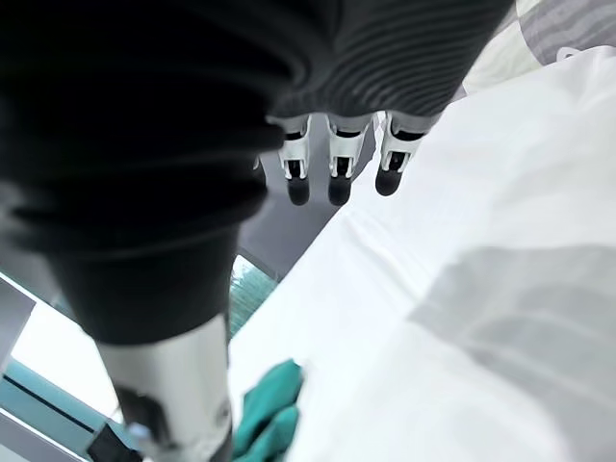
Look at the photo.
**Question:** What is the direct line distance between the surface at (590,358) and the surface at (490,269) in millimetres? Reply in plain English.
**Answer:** In the real scene, the surface at (590,358) and the surface at (490,269) are separated by 95 millimetres, point to point.

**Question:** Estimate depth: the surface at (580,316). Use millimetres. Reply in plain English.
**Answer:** In this image, the depth of the surface at (580,316) is roughly 169 millimetres.

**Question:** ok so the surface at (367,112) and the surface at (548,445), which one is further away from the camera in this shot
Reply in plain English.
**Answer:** Of the two, the surface at (367,112) and the surface at (548,445), the farther is the surface at (548,445).

